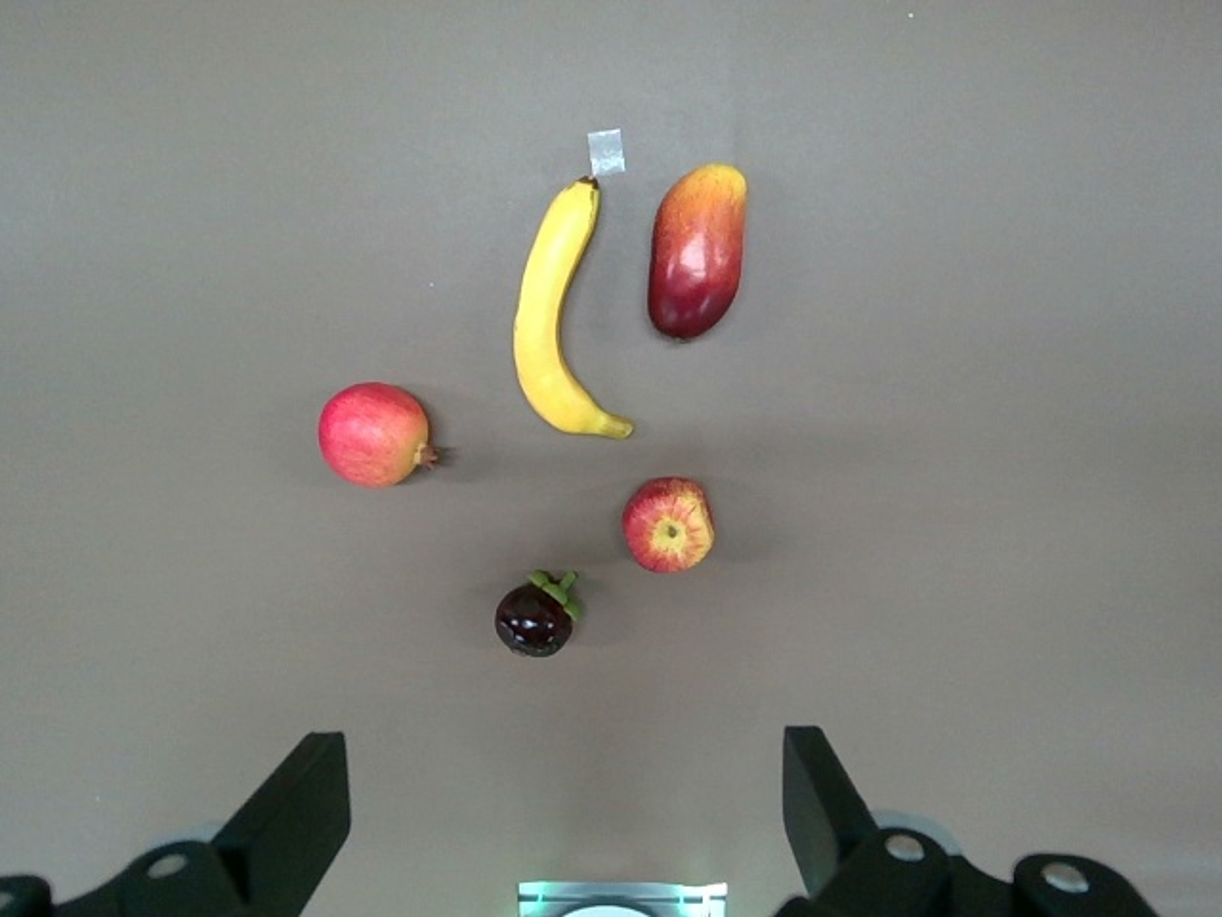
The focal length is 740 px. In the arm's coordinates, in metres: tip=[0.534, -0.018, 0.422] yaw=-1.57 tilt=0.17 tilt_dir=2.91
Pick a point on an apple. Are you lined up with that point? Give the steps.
Apple: pixel (669, 516)
Spot straight below the gripper: (624, 407)
Gap right in the image ≈ 0.032 m
Gap up in the image ≈ -0.070 m
Image right, in the arm's axes = (cos(yaw), sin(yaw)) = (cos(-1.57), sin(-1.57)) = (0.001, -1.000)
Image up, in the arm's axes = (-sin(yaw), cos(yaw)) = (1.000, 0.001)
Move = gap right × image right + gap up × image up = 0.032 × (0.001, -1.000) + (-0.070) × (1.000, 0.001) = (-0.070, -0.032) m
Target = tip + move = (0.534, -0.018) + (-0.070, -0.032) = (0.464, -0.050) m
Distance to move = √((-0.070)² + (-0.032)²) = 0.077 m
Lined up (within 0.02 m)? 0.077 ≥ 0.02, so no
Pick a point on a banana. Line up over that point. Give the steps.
Banana: pixel (554, 392)
Spot straight below the gripper: (624, 407)
Gap right in the image ≈ -0.051 m
Gap up in the image ≈ 0.018 m
Image right, in the arm's axes = (cos(yaw), sin(yaw)) = (cos(-1.57), sin(-1.57)) = (0.001, -1.000)
Image up, in the arm's axes = (-sin(yaw), cos(yaw)) = (1.000, 0.001)
Move = gap right × image right + gap up × image up = -0.051 × (0.001, -1.000) + 0.018 × (1.000, 0.001) = (0.018, 0.051) m
Target = tip + move = (0.534, -0.018) + (0.018, 0.051) = (0.552, 0.033) m
Distance to move = √(0.018² + 0.051²) = 0.054 m
Lined up before the move (within 0.02 m)? 0.054 ≥ 0.02, so no
